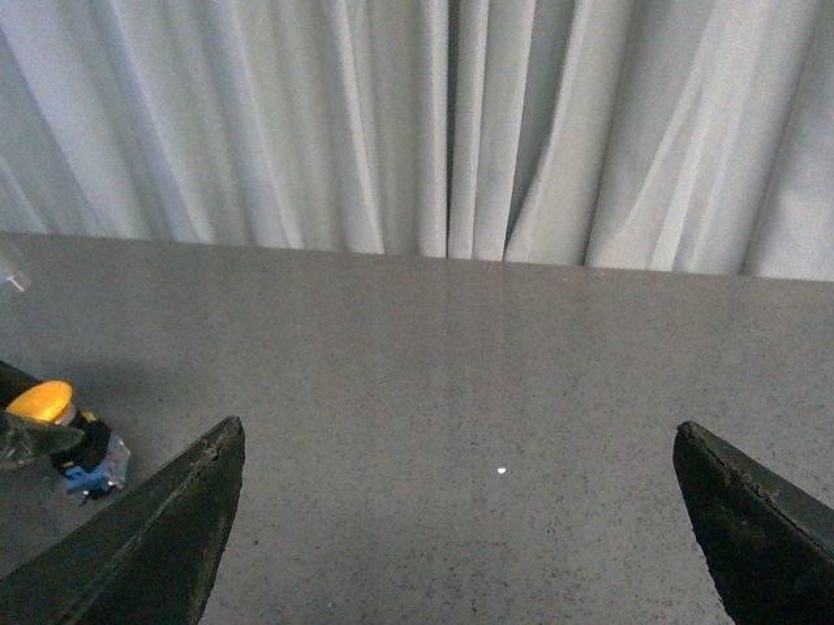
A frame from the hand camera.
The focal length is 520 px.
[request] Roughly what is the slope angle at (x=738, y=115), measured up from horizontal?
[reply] approximately 87°
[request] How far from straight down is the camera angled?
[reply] approximately 58°
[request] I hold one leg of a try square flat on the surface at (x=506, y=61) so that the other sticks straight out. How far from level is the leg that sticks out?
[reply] approximately 4°
